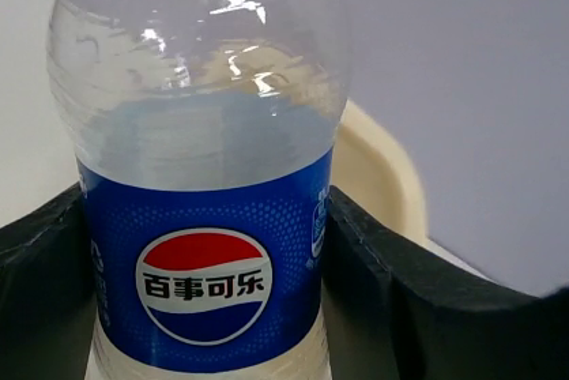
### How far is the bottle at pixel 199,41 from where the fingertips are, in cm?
6.5

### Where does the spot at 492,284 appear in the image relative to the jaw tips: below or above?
below

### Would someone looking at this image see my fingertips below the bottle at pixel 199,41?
yes

